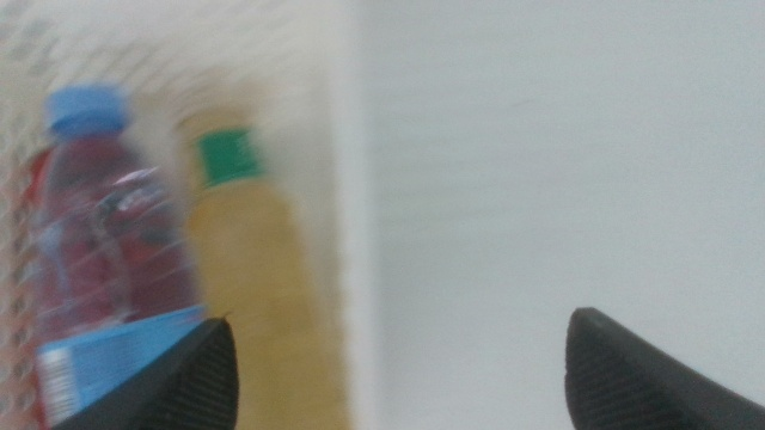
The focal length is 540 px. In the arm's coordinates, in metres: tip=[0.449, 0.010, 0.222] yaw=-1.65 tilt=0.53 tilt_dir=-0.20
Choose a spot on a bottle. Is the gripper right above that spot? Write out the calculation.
Bottle: at (115, 278)
Going straight down, the gripper lands at: (371, 314)
Offset right in the image ≈ -0.105 m
Offset up in the image ≈ 0.023 m
Image right, in the arm's axes = (cos(yaw), sin(yaw)) = (cos(-1.65), sin(-1.65)) = (-0.079, -0.997)
Image up, in the arm's axes = (-sin(yaw), cos(yaw)) = (0.997, -0.079)
Move = offset right * image right + offset up * image up = -0.105 * (-0.079, -0.997) + 0.023 * (0.997, -0.079) = (0.031, 0.103) m
New position = tip + move = (0.449, 0.010) + (0.031, 0.103) = (0.480, 0.113) m
Length of the move = sqrt(0.031^2 + 0.103^2) = 0.108 m
Lined up (within 0.02 m)? 0.108 >= 0.02, so no
